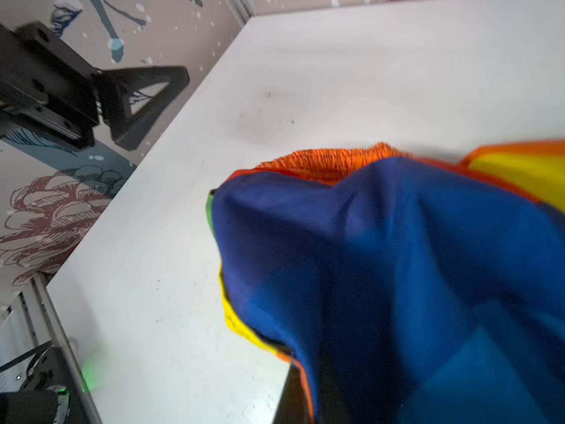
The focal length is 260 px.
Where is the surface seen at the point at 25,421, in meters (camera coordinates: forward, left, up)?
(0.329, 0.287, -0.222)

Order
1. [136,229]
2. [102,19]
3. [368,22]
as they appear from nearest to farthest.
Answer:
[368,22], [136,229], [102,19]

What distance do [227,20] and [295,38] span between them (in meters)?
0.291

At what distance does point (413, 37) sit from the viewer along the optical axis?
0.355 metres

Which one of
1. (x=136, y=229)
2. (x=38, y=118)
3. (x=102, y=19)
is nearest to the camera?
(x=38, y=118)

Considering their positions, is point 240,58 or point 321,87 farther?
point 240,58

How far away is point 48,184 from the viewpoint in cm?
56.1

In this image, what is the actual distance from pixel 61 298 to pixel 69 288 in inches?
0.80

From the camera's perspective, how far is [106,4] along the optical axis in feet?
1.755

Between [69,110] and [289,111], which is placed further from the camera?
[289,111]

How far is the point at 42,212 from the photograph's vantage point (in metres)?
0.569

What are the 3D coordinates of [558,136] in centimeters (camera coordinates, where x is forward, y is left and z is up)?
(21.2, -25.8, 6.6)

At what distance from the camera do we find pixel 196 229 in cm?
40.4

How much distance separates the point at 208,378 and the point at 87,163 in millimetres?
511

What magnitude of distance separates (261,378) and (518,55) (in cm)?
43.2

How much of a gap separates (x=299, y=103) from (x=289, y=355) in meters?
0.387

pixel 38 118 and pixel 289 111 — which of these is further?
pixel 289 111

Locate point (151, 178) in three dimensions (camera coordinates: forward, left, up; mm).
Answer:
(537, 250, 62)

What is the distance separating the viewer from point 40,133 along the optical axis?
201 mm

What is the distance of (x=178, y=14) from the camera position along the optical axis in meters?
0.615

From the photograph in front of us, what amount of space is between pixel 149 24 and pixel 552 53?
698 millimetres

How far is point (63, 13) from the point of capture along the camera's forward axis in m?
0.504

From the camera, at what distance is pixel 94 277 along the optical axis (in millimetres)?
482
